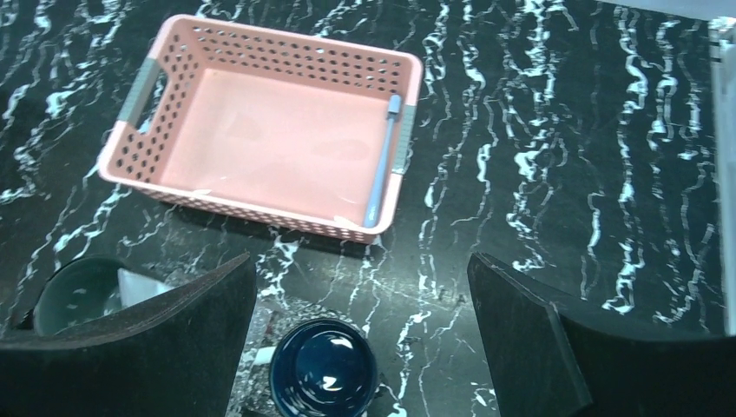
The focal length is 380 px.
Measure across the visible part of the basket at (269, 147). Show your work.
Physical span: about 29.8 cm
Edges: (128, 95), (406, 153)
Apparent span = sqrt((406 - 128)^2 + (153 - 95)^2) = 284 px
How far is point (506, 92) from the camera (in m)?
0.497
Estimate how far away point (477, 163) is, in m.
0.465
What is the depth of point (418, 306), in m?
0.411
